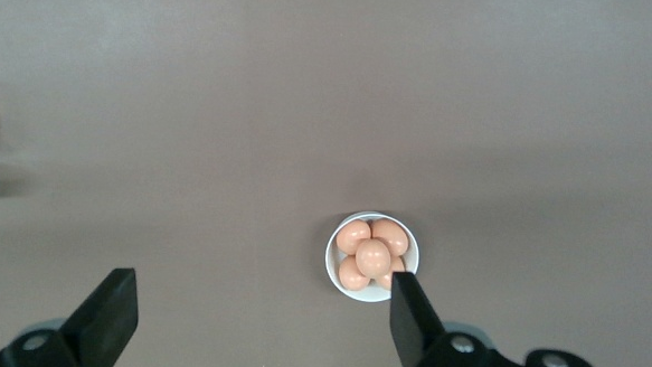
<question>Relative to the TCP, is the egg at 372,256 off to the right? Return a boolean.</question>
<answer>true</answer>
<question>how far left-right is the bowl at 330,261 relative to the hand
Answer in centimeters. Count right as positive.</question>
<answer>+5.8</answer>
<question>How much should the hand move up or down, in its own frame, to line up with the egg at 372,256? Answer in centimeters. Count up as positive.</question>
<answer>-14.0</answer>
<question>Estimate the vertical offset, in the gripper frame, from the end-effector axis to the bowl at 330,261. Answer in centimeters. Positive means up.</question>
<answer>-16.5</answer>
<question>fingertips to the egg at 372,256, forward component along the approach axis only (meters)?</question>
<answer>0.337</answer>
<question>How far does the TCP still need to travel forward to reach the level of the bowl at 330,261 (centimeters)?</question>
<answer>37.9</answer>
